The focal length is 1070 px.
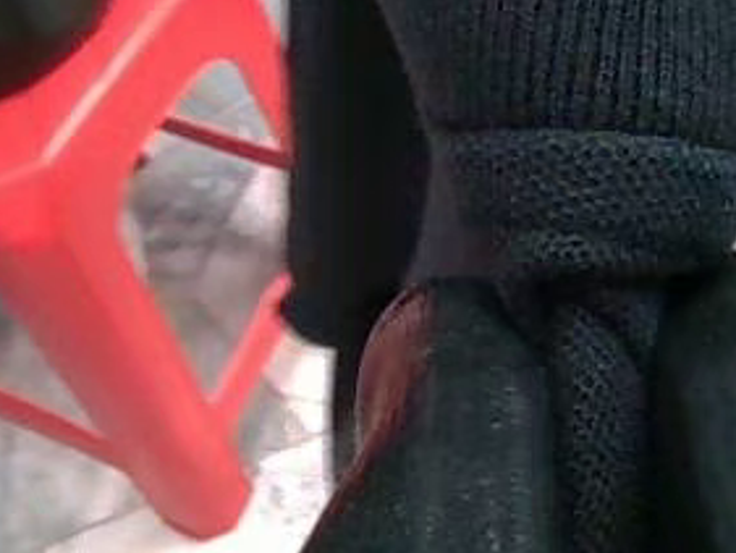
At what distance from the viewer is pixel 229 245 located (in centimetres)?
106.3

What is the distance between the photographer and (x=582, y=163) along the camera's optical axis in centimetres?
7.6

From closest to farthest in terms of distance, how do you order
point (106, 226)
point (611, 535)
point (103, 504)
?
1. point (611, 535)
2. point (106, 226)
3. point (103, 504)

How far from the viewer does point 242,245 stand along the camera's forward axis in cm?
106.2

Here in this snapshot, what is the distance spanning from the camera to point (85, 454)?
88.1 cm

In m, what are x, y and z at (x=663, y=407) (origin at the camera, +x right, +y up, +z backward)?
(0.020, -0.009, -0.071)

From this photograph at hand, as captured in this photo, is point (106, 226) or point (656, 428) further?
point (106, 226)

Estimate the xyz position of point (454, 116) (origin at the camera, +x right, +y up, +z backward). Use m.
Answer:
(0.007, 0.013, -0.084)

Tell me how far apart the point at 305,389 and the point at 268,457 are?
7.0 cm

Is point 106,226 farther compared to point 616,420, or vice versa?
point 106,226

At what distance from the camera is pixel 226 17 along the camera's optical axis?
74.4 cm

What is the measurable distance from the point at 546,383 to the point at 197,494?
2.701ft

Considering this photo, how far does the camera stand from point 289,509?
92.5 cm

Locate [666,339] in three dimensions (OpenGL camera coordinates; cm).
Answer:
(2.1, -0.5, -7.5)

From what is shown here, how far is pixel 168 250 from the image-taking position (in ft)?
3.494

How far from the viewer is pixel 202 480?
86.3 centimetres

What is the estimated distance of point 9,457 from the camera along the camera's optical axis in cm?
96.3

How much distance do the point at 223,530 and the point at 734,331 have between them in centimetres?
88.0

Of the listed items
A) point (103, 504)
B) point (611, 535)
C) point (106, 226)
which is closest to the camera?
point (611, 535)

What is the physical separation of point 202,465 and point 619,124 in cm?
80.4

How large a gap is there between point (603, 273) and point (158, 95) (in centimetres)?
64.0
